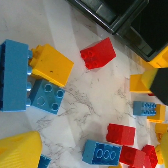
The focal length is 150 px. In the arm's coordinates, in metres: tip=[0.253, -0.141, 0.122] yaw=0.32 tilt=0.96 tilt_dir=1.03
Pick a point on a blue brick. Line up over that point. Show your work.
Blue brick: at (102, 152)
Going straight down, the gripper lands at: (28, 121)
Error right in the image: about 0.099 m
Error up in the image: about -0.053 m
Image right, in the arm's axes = (cos(yaw), sin(yaw)) = (cos(0.32), sin(0.32)) = (0.949, 0.315)
Image up, in the arm's axes = (-sin(yaw), cos(yaw)) = (-0.315, 0.949)
Move = error right * image right + error up * image up = 0.099 * (0.949, 0.315) + (-0.053) * (-0.315, 0.949) = (0.111, -0.019) m
New position = tip + move = (0.253, -0.141) + (0.111, -0.019) = (0.364, -0.160) m
Distance to move = sqrt(0.111^2 + (-0.019)^2) = 0.113 m
Already lined up (within 0.02 m)? 0.113 >= 0.02, so no
